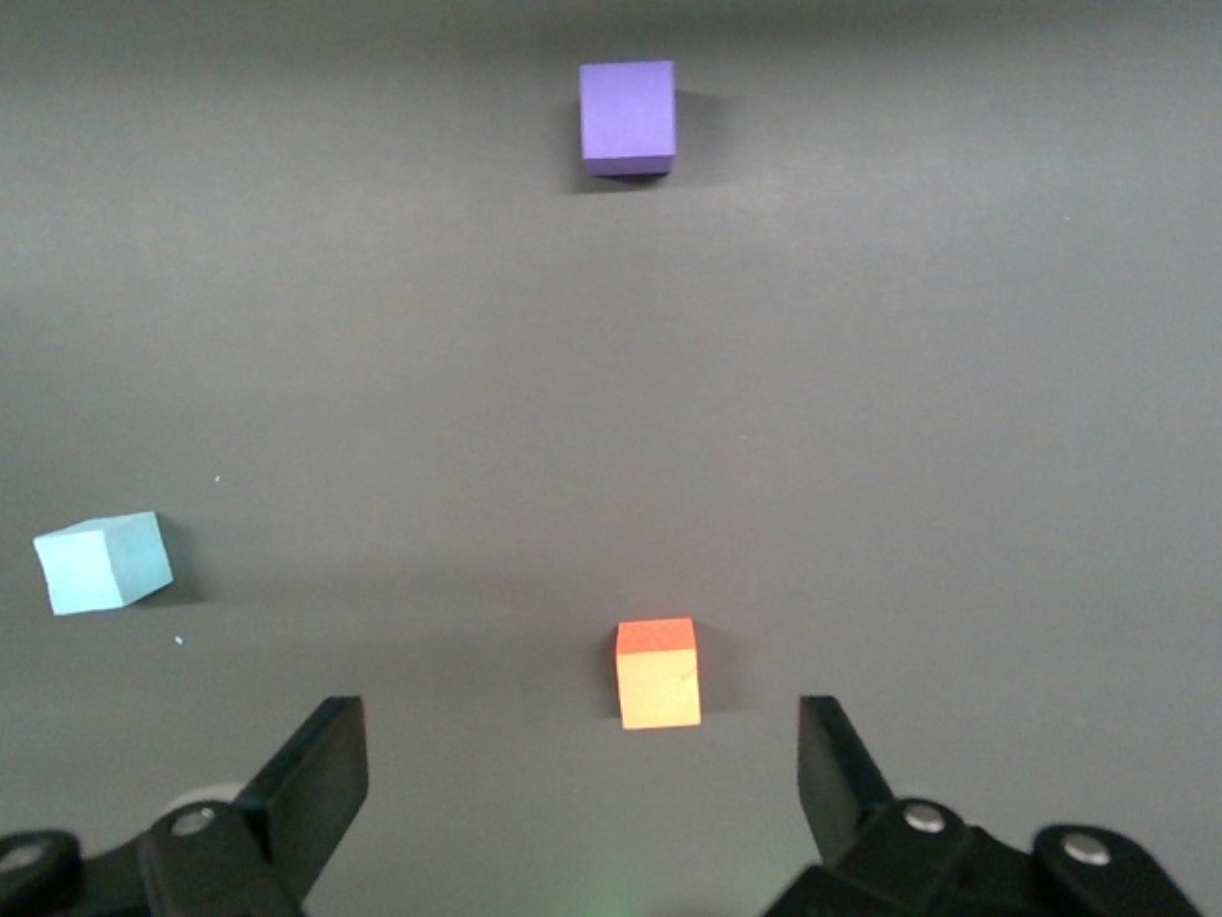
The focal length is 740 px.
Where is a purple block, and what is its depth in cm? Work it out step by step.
Location: (625, 96)
Edges: (581, 118), (674, 118)
Apparent size = 674 - 581 = 93 px
Actual size ≈ 6.3 cm
Depth = focal length × actual size / apparent size = 740 × 6.3 / 93 = 50.1 cm
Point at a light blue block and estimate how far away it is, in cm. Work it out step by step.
Location: (107, 562)
Edges: (92, 521), (116, 605)
Apparent size = √((116 - 92)² + (605 - 521)²) = 87 px
Actual size ≈ 6.9 cm
Depth = focal length × actual size / apparent size = 740 × 6.9 / 87 = 58.7 cm
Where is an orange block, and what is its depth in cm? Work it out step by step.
Location: (655, 650)
Edges: (654, 621), (661, 726)
Apparent size = √((661 - 654)² + (726 - 621)²) = 105 px
Actual size ≈ 8.1 cm
Depth = focal length × actual size / apparent size = 740 × 8.1 / 105 = 57.1 cm
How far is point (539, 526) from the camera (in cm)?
60.1
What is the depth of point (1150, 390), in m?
0.562
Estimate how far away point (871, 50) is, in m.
0.527
